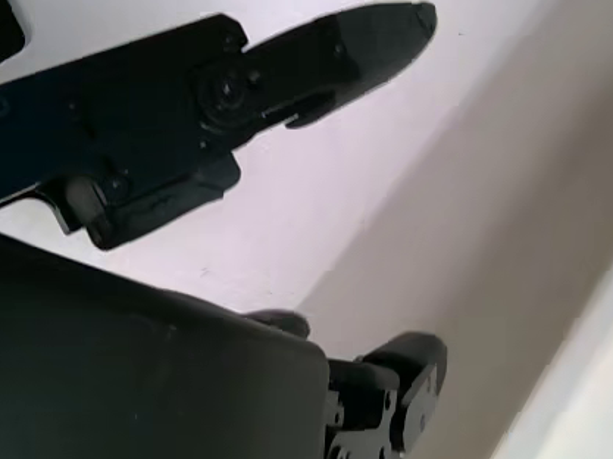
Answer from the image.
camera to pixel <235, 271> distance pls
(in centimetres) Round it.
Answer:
Around 51 centimetres.
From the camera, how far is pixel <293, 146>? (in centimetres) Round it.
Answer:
Looks like 46 centimetres.
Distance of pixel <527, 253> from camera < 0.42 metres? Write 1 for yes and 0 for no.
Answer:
0
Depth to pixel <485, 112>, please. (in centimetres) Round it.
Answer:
Close to 74 centimetres.
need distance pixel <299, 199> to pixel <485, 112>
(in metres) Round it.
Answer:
About 0.34 metres.
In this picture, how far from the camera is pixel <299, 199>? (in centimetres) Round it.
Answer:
Depth: 53 centimetres.
